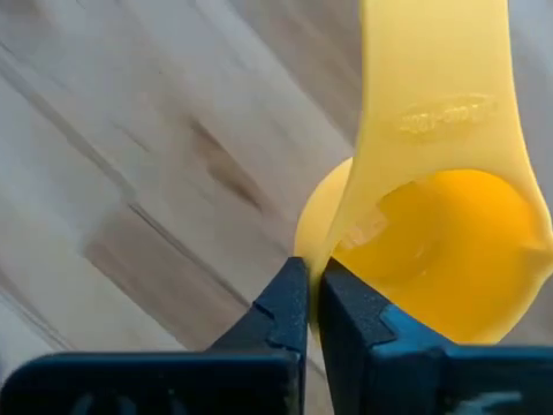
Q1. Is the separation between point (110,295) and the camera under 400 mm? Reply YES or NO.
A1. YES

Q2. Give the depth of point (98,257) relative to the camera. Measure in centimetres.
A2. 18.5 cm

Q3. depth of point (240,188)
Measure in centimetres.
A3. 17.8 cm

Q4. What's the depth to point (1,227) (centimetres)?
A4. 18.0 cm

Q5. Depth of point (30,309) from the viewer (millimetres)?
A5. 190 mm

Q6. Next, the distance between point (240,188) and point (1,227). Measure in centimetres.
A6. 11.9 cm

